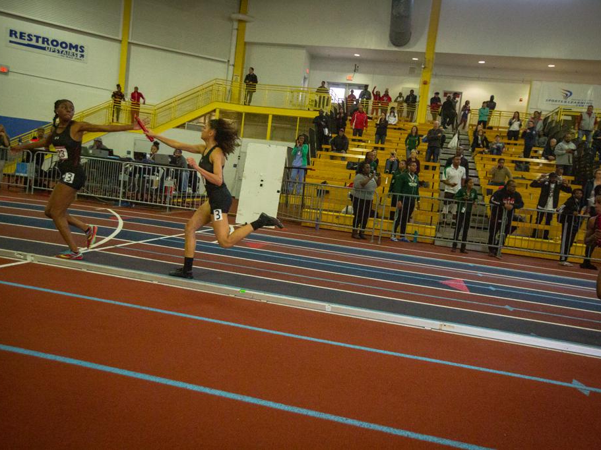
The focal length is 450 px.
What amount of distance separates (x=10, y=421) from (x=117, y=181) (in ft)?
40.1

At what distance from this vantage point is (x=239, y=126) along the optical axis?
25334 millimetres

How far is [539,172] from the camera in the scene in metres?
17.5

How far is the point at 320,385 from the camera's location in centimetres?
331

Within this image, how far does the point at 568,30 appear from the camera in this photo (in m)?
23.1

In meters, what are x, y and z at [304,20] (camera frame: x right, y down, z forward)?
(0.24, -11.88, 26.02)

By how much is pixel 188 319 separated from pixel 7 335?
1473mm

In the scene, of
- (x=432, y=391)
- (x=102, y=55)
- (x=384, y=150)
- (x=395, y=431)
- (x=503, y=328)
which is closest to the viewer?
(x=395, y=431)

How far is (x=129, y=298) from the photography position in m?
4.85

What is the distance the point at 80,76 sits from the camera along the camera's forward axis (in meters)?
24.4

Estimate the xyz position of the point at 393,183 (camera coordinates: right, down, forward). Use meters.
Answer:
(2.63, -1.17, 12.59)

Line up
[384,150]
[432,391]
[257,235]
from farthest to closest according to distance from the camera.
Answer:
1. [384,150]
2. [257,235]
3. [432,391]

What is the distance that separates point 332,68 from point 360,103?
5320 millimetres

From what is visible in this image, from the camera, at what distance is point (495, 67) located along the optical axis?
88.2 ft

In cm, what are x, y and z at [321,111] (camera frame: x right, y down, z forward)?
(95, -511, 2003)

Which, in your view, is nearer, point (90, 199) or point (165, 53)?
point (90, 199)

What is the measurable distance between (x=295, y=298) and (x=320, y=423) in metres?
2.74

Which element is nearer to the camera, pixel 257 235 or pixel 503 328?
pixel 503 328

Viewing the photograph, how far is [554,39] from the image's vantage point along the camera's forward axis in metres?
23.3

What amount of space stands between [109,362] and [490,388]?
9.71ft

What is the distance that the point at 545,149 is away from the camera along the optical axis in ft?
61.6

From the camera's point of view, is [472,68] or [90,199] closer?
[90,199]

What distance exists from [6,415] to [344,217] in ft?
37.9
